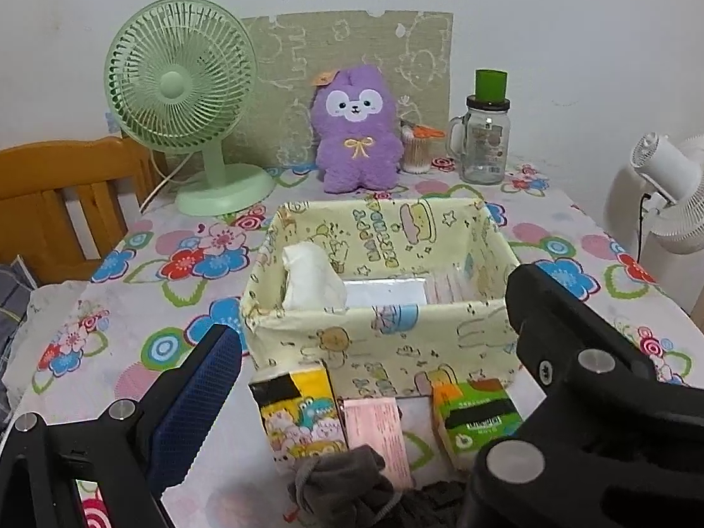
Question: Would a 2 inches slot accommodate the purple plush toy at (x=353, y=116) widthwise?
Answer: Nope

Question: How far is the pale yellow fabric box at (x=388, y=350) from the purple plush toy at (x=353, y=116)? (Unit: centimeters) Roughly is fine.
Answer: It's about 43 centimeters.

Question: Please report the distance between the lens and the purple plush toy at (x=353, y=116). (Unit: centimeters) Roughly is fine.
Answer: Roughly 59 centimeters.

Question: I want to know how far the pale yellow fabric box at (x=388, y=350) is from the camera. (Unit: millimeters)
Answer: It's 249 millimeters away.

